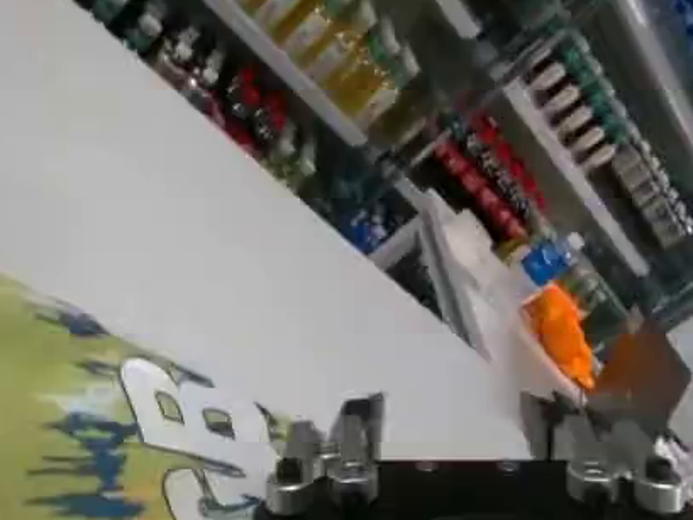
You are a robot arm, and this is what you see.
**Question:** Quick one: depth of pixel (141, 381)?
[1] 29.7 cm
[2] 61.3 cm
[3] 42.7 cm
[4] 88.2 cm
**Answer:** [1] 29.7 cm

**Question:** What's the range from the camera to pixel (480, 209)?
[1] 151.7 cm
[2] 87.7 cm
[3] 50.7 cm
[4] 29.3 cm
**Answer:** [1] 151.7 cm

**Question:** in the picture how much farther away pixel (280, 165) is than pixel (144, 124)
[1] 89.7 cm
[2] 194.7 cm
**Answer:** [1] 89.7 cm

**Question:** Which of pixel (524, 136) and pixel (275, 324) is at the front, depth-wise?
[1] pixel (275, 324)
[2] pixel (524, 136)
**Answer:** [1] pixel (275, 324)

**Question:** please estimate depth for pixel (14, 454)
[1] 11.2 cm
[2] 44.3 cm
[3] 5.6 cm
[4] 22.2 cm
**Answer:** [4] 22.2 cm

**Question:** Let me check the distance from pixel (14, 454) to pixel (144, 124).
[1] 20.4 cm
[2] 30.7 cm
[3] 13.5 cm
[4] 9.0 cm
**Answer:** [2] 30.7 cm

